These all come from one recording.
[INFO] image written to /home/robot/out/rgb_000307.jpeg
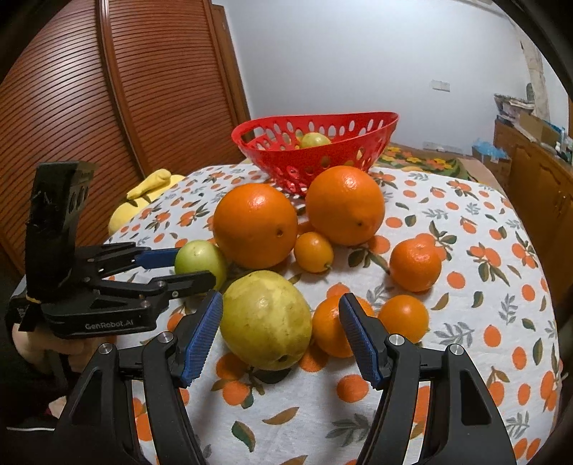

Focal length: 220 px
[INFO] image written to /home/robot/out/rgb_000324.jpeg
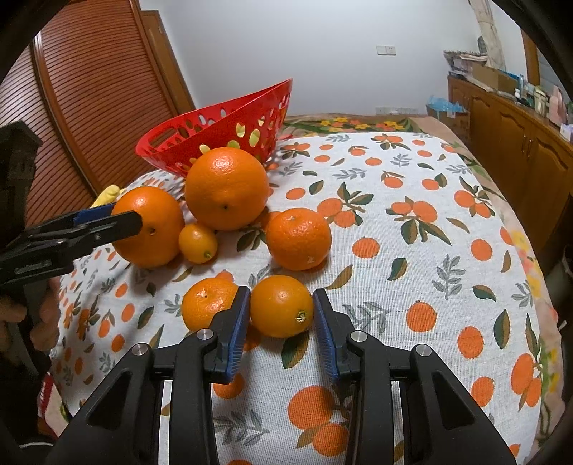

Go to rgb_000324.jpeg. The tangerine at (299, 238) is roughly 4.4 cm across.
